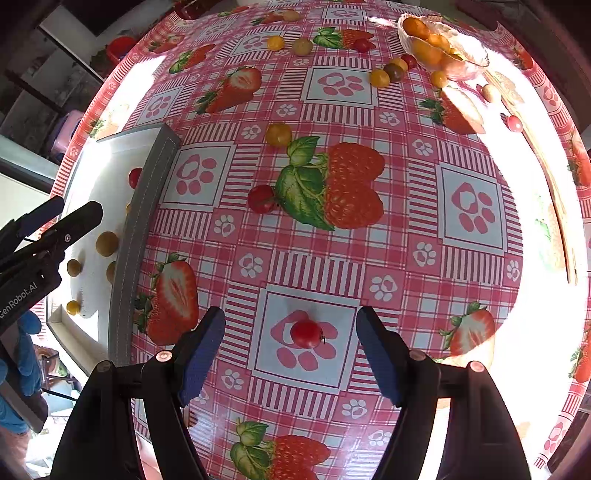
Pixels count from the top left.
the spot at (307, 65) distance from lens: 198mm.
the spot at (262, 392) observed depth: 150mm.
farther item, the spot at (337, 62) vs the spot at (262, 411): The spot at (337, 62).
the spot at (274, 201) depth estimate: 158mm.
